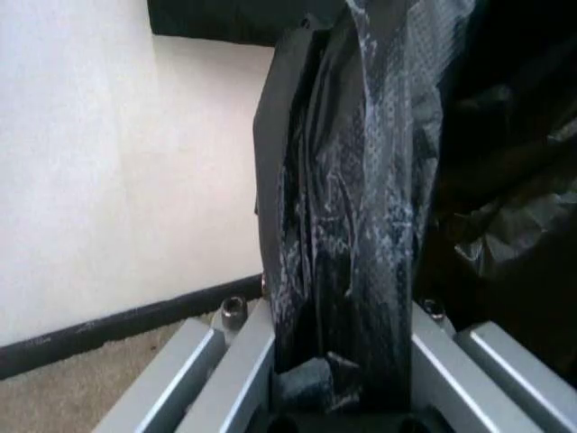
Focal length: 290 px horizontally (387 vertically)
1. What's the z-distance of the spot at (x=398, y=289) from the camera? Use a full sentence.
From where the picture was taken, the spot at (x=398, y=289) is about 6.8 centimeters away.
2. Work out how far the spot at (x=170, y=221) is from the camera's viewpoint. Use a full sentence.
The range from the camera to the spot at (x=170, y=221) is 45.4 centimeters.
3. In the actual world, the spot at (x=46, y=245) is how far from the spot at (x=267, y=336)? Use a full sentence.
The distance of the spot at (x=46, y=245) from the spot at (x=267, y=336) is about 45.0 centimeters.
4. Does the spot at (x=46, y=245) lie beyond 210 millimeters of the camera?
Yes
